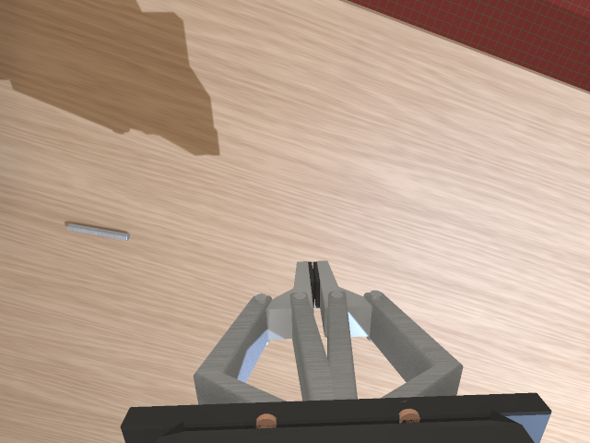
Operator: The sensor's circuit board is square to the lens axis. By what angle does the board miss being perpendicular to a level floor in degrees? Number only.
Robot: 69
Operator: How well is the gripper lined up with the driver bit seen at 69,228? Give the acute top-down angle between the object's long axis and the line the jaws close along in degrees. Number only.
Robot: 12
